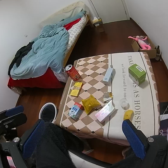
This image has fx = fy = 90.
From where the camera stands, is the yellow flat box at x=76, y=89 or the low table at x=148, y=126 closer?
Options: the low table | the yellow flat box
the low table

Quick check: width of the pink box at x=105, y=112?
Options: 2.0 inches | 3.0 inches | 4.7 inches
2.0 inches

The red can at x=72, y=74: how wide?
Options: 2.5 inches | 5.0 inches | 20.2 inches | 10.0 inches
2.5 inches

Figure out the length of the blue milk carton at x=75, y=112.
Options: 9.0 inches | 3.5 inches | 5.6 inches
3.5 inches

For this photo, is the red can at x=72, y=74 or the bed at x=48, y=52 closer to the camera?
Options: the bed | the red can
the red can

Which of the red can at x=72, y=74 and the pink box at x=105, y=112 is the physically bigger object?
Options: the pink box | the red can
the red can

